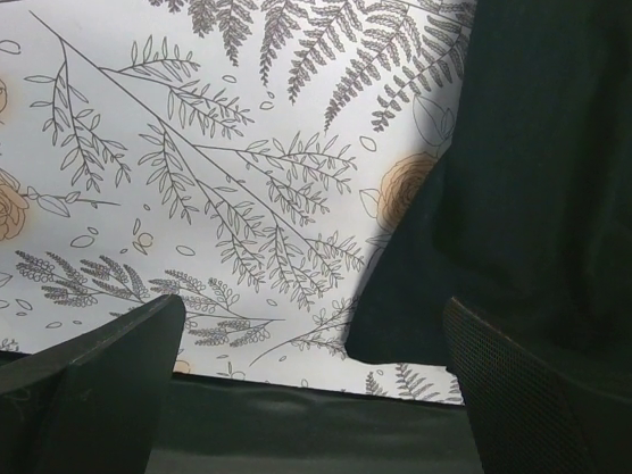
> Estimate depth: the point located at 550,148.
209 mm.
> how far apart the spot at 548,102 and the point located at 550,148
22 mm.
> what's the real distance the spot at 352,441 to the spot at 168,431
106 mm.
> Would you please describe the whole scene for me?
A white surface printed with line drawings of ferns, leafy branches and a few orange-tinted flowers fills much of the view. A very dark piece of fabric covers the right side, and another dark area runs along the bottom. Two dark gripper fingers reach in from the lower left and lower right.
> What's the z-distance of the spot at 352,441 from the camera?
259 mm.
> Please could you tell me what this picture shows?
It shows a gripper's view of dark cloth lying over part of a white, botanical-patterned surface.
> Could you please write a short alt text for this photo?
Dark fabric lies partly over a white sheet printed with ferns, leafy sprigs and orange-tinted flowers, with two dark gripper fingers at the bottom.
